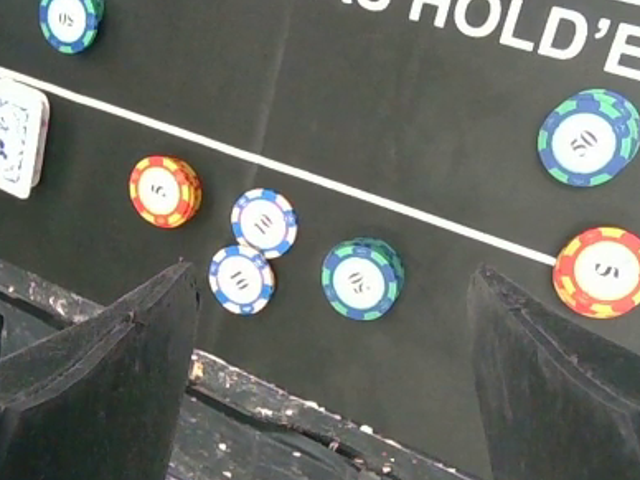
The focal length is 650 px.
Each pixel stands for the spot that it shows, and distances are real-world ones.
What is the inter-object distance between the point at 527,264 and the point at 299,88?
0.489 feet

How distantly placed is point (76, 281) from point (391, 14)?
27.1 cm

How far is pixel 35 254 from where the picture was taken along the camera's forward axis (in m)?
0.45

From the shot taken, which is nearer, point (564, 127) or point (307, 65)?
point (564, 127)

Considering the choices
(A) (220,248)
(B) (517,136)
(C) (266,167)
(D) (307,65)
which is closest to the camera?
(B) (517,136)

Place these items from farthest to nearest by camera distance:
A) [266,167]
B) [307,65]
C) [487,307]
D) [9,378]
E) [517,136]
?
[266,167] > [307,65] > [517,136] > [487,307] > [9,378]

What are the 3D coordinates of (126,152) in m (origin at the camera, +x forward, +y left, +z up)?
(0.394, 0.118, 0.054)

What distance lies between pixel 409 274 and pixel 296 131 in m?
0.10

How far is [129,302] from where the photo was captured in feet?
0.39

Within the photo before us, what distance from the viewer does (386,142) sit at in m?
0.33

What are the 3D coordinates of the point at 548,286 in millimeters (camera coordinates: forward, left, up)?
(321, -114, -23)

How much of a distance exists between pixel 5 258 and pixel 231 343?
18.1 centimetres

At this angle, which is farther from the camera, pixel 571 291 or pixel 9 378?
pixel 571 291

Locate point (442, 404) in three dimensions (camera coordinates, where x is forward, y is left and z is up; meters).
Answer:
(0.360, -0.067, -0.090)

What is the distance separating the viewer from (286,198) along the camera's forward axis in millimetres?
362

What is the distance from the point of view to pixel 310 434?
410 millimetres

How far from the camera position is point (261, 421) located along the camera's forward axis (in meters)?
0.42

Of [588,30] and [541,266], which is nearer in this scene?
[588,30]

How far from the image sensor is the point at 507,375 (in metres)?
0.11

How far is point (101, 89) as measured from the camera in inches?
15.34

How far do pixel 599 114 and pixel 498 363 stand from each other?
0.20 m

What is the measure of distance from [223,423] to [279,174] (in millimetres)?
173

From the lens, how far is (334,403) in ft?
1.27
